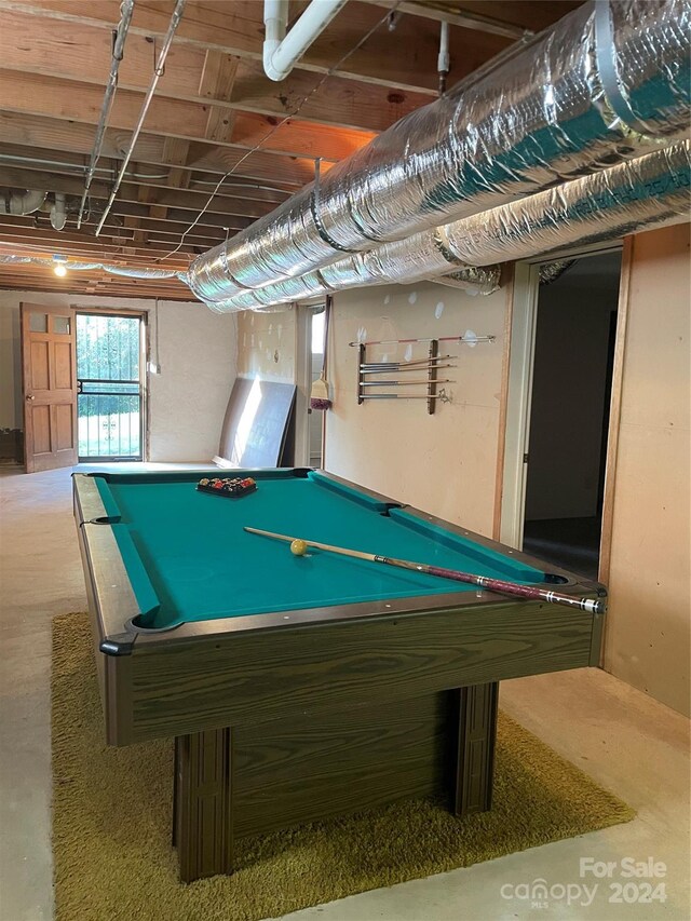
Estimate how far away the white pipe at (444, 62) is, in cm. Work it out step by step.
Opposite edges: (443, 20), (443, 93)
Actual size: about 21.7 cm
Size in the image = 93 - 20 = 73 px
Focal length: about 660 px
Depth = focal length * actual size / size in the image = 660 * 21.7 / 73 = 196.2 cm
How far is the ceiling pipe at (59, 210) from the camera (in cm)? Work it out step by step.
Opposite edges: (58, 193), (58, 231)
Actual size: about 22.7 cm
Size in the image = 231 - 193 = 38 px
Depth = focal length * actual size / size in the image = 660 * 22.7 / 38 = 394.3 cm
